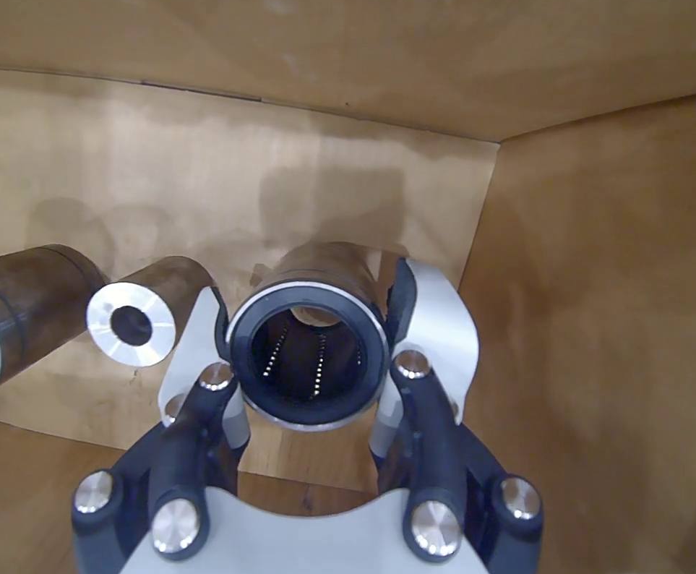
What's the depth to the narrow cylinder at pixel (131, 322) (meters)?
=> 0.139 m
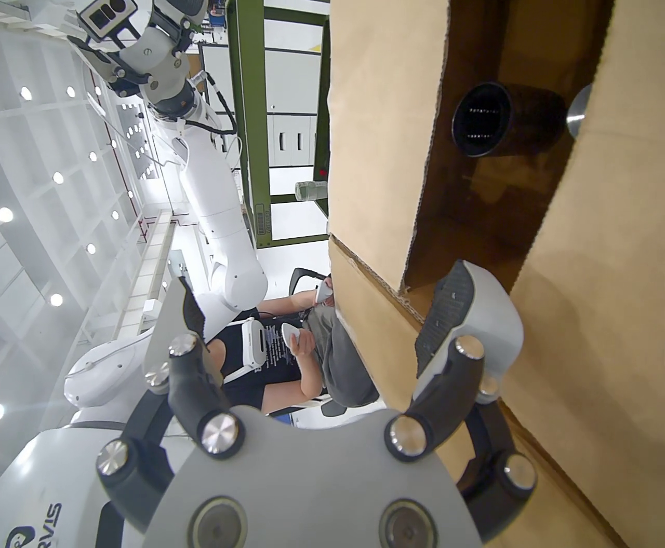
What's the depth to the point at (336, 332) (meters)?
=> 0.658 m
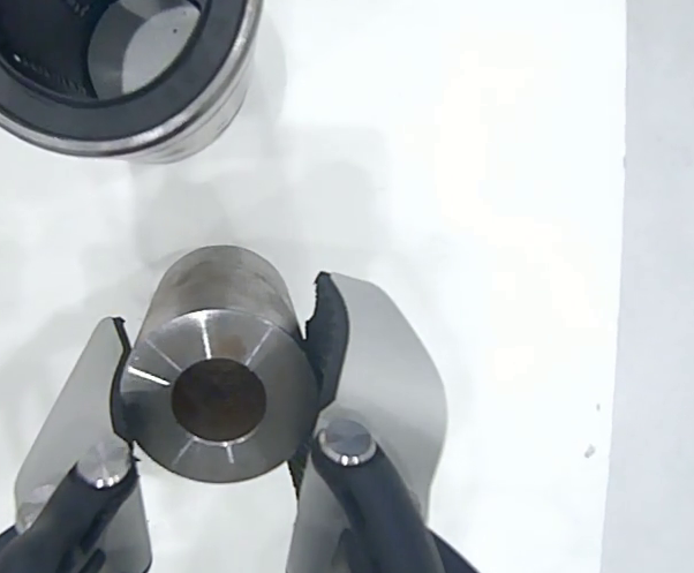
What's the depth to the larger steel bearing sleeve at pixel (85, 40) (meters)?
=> 0.135 m
